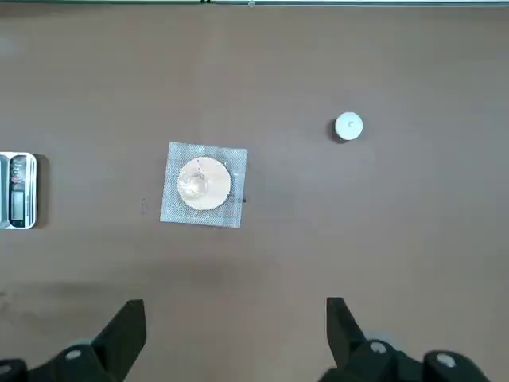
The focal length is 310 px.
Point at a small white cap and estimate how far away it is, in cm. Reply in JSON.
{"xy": [348, 126], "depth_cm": 58.5}
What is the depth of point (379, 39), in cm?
61.8
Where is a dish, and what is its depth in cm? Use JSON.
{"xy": [203, 184], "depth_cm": 47.9}
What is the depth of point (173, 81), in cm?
61.7
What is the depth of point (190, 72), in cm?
61.8
